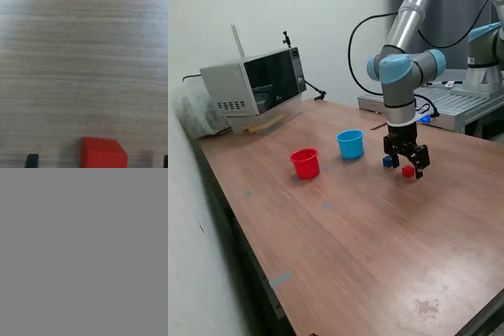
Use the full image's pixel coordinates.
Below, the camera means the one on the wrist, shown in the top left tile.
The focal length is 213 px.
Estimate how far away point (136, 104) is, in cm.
15.7
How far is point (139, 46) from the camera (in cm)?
15.3
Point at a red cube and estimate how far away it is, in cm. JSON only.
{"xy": [103, 152], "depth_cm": 13.3}
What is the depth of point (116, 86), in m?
0.156
